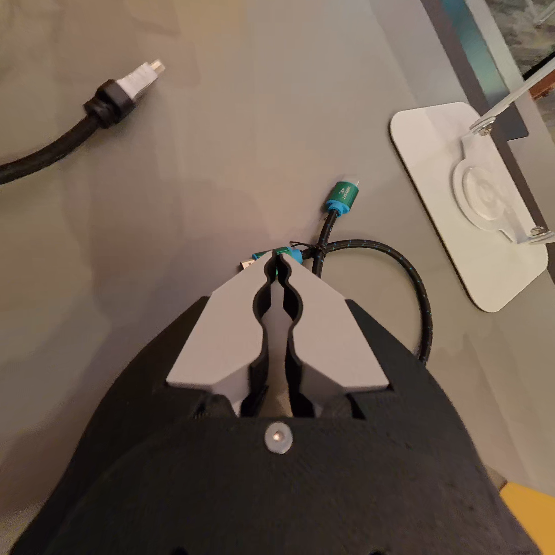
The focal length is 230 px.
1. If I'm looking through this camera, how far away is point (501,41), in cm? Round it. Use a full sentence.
In this image, the depth of point (501,41) is roughly 37 centimetres.
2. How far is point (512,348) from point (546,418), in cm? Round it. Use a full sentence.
In the real scene, point (512,348) and point (546,418) are separated by 8 centimetres, point to point.
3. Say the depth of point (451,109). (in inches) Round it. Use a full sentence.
Point (451,109) appears at a camera distance of 11 inches.
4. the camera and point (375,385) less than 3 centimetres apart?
no
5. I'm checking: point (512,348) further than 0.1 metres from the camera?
yes
